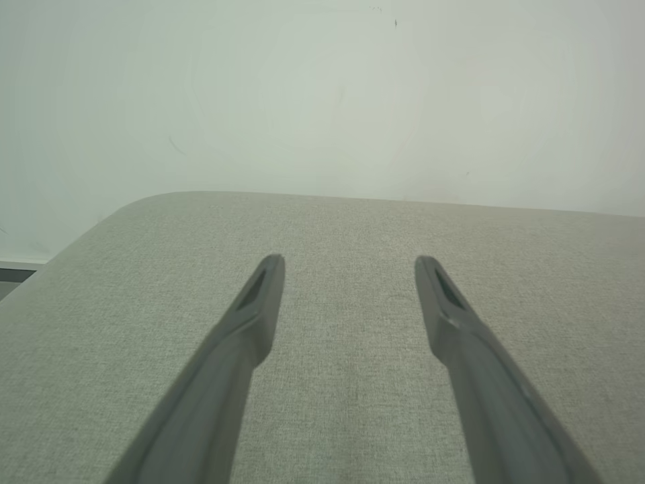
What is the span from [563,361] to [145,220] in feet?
1.541

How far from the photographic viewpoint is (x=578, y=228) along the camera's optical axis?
0.424 m

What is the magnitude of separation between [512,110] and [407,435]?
2.067 ft

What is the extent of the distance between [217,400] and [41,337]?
28.2cm

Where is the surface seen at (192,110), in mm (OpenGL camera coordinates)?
(-245, 247, -629)

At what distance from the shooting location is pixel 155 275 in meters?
0.318

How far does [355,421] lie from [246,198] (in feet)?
1.170

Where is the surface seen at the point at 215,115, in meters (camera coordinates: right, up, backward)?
(-0.202, 0.240, -0.631)

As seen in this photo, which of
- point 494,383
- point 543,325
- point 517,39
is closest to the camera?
point 494,383

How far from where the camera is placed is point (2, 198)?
0.738 meters

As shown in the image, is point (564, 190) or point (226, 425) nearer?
point (226, 425)

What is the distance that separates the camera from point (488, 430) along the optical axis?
2.40 inches

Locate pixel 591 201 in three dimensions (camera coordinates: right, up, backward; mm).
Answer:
(585, 90, -674)

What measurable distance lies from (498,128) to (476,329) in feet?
2.183

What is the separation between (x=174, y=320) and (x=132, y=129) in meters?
0.539

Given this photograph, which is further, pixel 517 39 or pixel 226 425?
pixel 517 39

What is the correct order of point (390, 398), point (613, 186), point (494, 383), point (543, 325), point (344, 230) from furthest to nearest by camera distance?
1. point (613, 186)
2. point (344, 230)
3. point (543, 325)
4. point (390, 398)
5. point (494, 383)

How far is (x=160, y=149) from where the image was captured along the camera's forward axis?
66.5 cm

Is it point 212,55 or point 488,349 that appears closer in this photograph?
point 488,349

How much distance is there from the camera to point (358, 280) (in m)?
0.304

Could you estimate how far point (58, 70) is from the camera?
61.0 centimetres

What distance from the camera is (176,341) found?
249mm

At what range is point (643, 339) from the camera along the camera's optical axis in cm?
24.9
